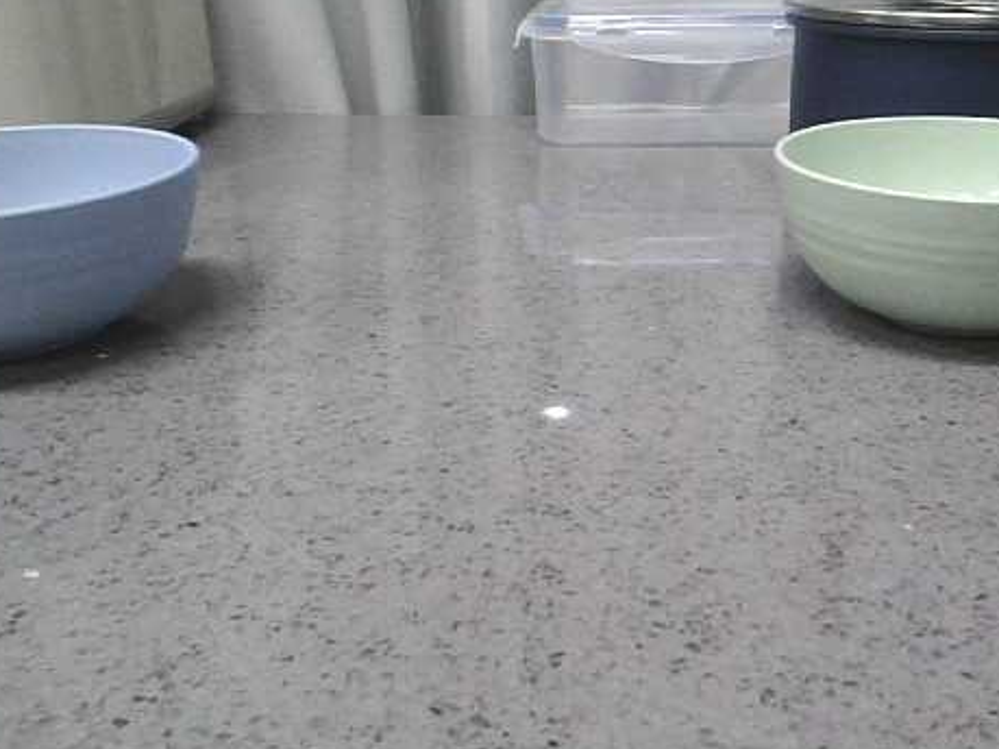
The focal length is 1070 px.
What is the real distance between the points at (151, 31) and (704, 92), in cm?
38.3
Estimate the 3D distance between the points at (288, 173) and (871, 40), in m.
0.449
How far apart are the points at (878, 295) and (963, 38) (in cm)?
18.1
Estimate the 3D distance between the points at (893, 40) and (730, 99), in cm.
31.1
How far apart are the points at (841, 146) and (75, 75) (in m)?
0.374
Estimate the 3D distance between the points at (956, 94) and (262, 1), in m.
0.478
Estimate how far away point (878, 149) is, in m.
0.428
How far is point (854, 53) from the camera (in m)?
0.491
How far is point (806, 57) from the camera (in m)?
0.521
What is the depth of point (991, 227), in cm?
31.4
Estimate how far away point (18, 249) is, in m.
0.303
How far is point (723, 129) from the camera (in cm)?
78.7
